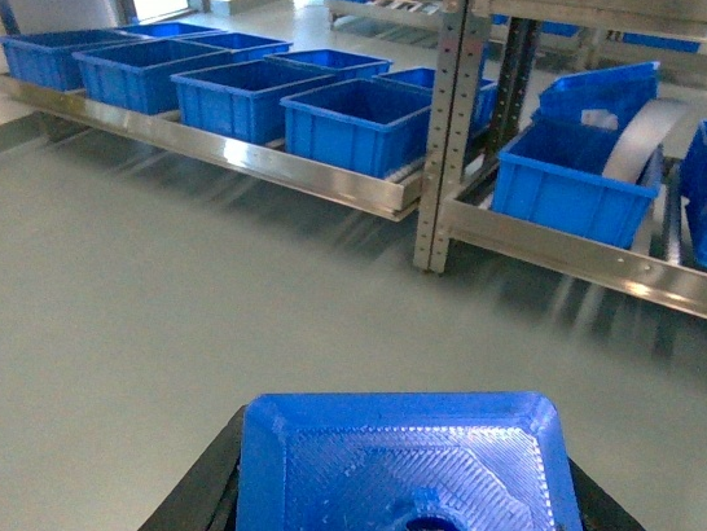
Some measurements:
Operator: In this picture, how far from the camera is the spot at [350, 433]?
Robot: Roughly 7cm.
Operator: Which is nearer to the camera, would you say: the spot at [492, 518] or the spot at [688, 175]?
Robot: The spot at [492, 518].
Operator: What depth does the camera see the spot at [271, 175] at?
Robot: Roughly 166cm.
